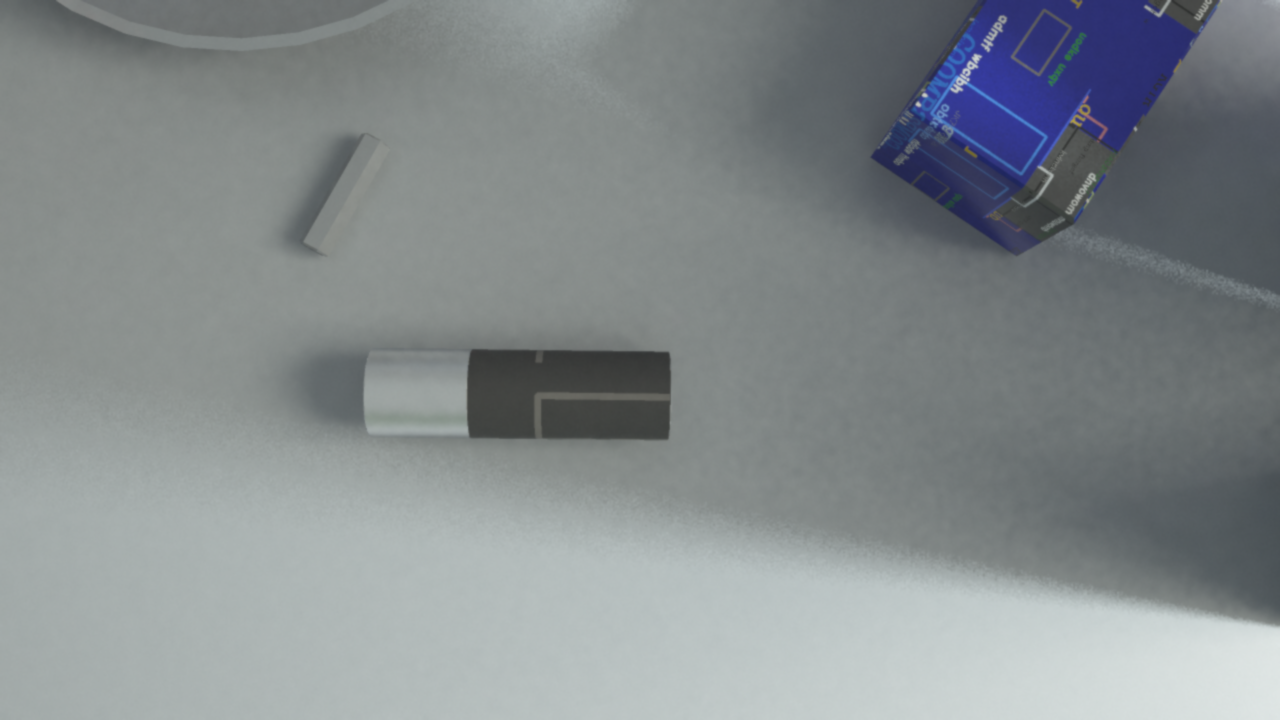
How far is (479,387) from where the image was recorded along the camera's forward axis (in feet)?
0.927

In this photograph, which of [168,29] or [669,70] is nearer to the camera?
[168,29]

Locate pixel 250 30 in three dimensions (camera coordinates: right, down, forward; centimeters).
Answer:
(-9.0, -7.6, 28.9)

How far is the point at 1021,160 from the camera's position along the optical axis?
0.890ft

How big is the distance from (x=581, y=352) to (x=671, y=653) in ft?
0.248

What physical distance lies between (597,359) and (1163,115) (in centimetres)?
15.7

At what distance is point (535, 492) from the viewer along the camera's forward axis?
0.989ft

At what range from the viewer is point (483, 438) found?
0.957ft

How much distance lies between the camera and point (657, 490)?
30.2cm

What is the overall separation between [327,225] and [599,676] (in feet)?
0.414

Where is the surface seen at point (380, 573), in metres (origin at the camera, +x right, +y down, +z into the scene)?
(-0.062, 0.051, 0.299)

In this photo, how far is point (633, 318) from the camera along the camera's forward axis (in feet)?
1.005

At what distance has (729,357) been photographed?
306 mm

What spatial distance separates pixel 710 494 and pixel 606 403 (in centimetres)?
3.9

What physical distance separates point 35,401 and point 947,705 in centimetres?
23.1

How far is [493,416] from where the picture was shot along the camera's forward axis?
0.284m

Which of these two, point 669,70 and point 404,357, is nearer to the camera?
point 404,357

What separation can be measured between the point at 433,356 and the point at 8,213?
0.114m

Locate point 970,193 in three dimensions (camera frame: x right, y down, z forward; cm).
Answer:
(7.7, -3.9, 29.2)

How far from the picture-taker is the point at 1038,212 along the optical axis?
0.910 feet
